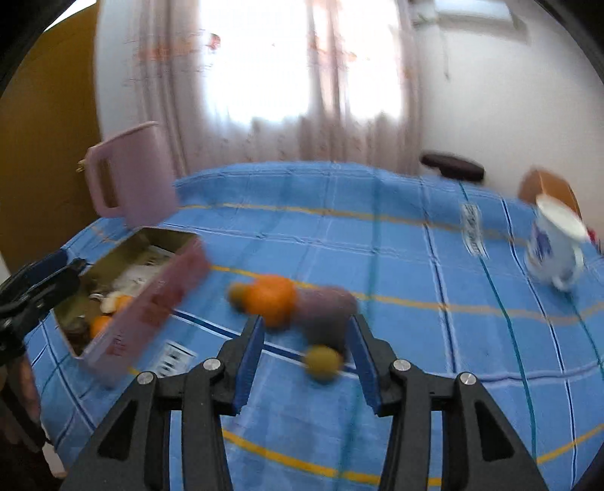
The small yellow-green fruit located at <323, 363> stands 1.9 centimeters high.
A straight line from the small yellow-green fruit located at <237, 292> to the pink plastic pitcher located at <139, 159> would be 37.3 centimeters long.
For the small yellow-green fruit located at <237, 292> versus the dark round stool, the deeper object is the dark round stool.
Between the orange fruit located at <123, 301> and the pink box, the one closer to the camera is the orange fruit.
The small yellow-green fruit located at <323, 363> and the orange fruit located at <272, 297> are 6.6 centimeters apart.
